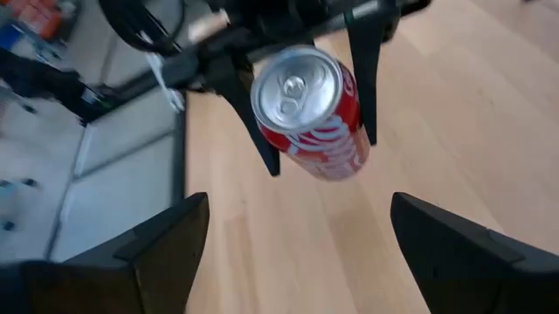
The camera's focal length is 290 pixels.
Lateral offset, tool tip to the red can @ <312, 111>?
Right: 0.008 m.
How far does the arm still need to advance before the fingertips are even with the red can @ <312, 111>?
0.064 m.
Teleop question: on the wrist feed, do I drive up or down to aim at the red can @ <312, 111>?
Up.
